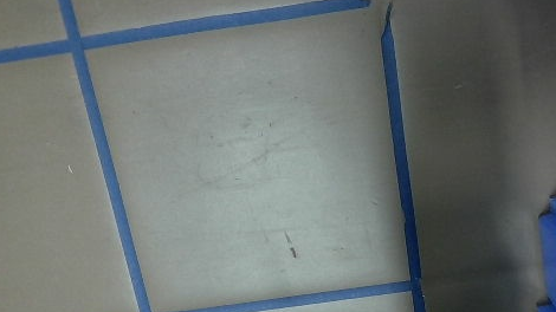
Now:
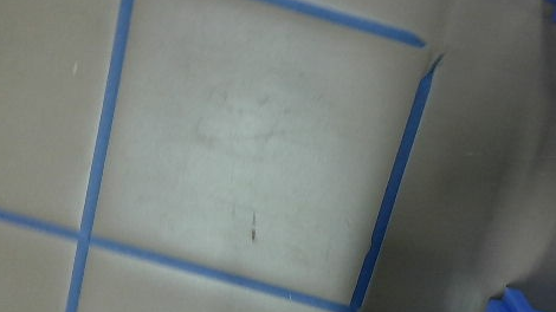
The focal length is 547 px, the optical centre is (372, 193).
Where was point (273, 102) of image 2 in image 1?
[256, 121]
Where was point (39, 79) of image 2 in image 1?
[44, 194]
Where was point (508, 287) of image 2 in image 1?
[552, 198]
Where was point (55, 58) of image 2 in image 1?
[48, 169]
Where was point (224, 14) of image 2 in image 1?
[175, 61]
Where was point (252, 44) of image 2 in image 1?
[213, 76]
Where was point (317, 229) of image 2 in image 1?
[349, 221]
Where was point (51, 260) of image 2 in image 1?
out of view
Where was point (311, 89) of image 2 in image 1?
[284, 93]
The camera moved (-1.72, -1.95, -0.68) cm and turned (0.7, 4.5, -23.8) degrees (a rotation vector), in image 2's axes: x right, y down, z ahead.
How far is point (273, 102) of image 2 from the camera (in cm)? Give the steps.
Match in image 1: (256, 121)
Lens distortion: small
Without the rotation = (256, 121) rotated by (-0.7, -4.5, 23.8) degrees = (250, 76)
Shift in y = 76 − 102 = -26 px
Pixels from centre = 76 − 193 = -117 px
Depth = (focal length × move down − pixels from centre × move ahead) / shift = (547 × (-1.95) − (-117) × (-0.68)) / (-26) = (-1066.65 − 79.56) / (-26) = -1146.21 / (-26) = 44.1 cm
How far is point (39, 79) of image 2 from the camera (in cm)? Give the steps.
Match in image 1: (44, 194)
Lens distortion: small
Without the rotation = (44, 194) rotated by (-0.7, -4.5, 23.8) degrees = (12, 53)
Shift in x = 12 − 39 = -27 px
Pixels from centre = 12 − 372 = -360 px
Depth = (focal length × move right − pixels from centre × move ahead) / shift = (547 × (-1.72) − (-360) × (-0.68)) / (-27) = (-940.84 − 244.8) / (-27) = -1185.64 / (-27) = 43.9 cm
